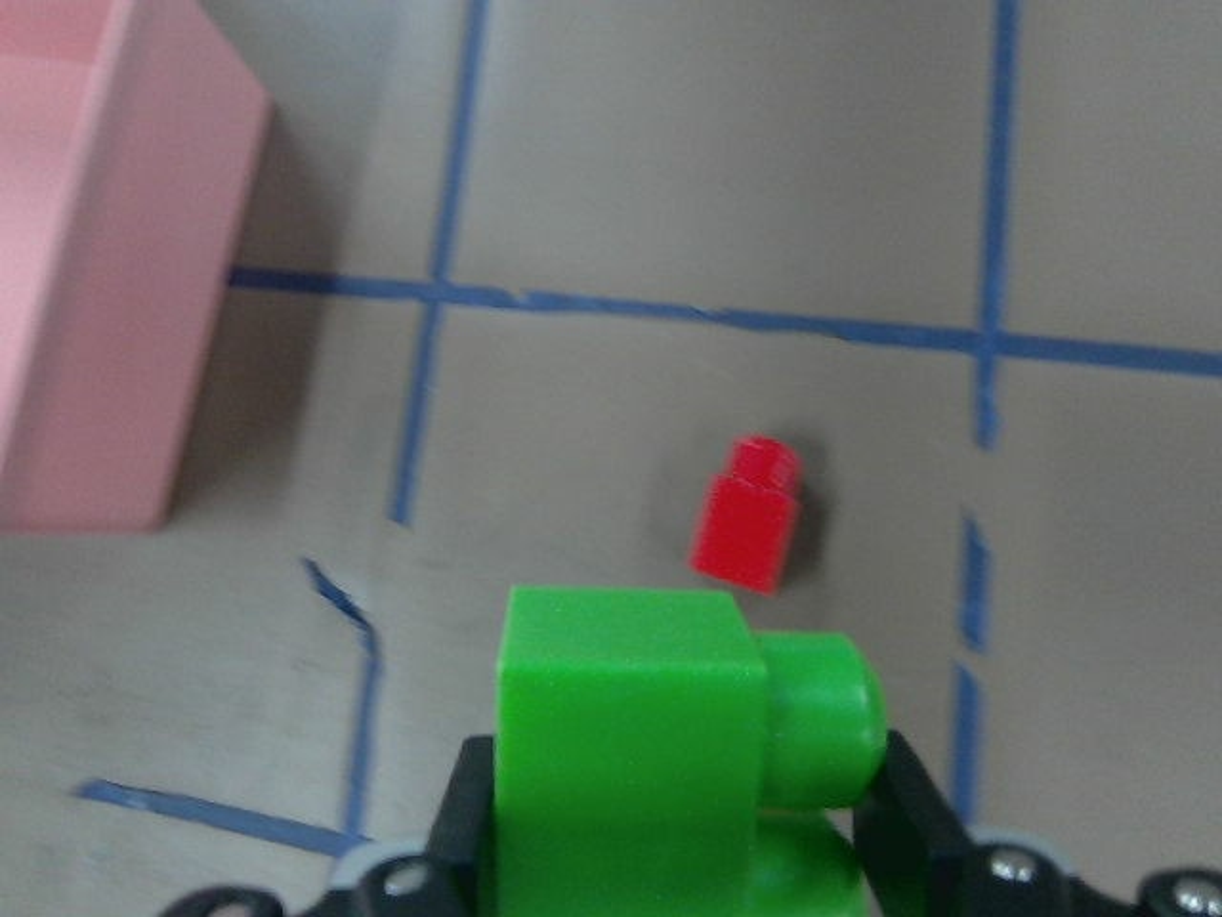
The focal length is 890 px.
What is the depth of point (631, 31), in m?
0.404
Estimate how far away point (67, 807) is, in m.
0.400
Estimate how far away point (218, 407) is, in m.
0.415
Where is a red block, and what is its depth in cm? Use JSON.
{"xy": [745, 533], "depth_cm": 32.9}
